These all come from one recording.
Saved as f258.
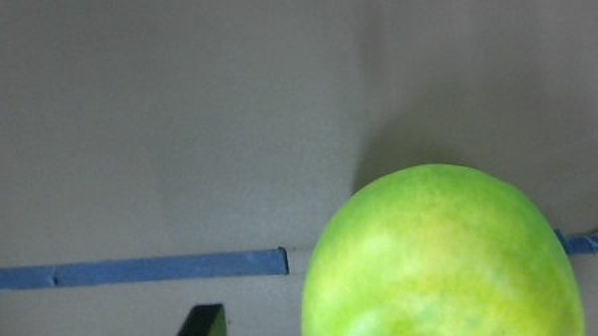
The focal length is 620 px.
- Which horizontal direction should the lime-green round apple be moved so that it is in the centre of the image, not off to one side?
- left
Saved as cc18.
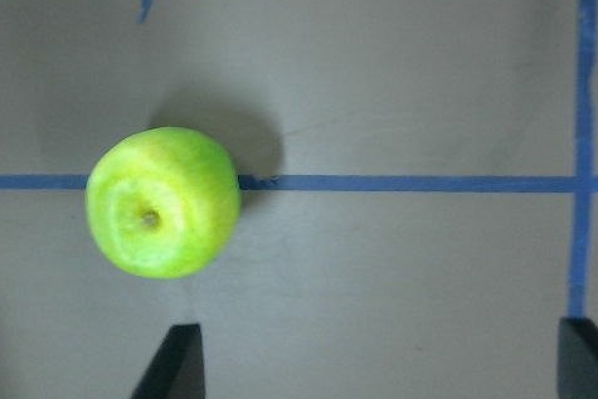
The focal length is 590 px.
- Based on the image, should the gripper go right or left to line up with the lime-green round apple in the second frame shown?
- left
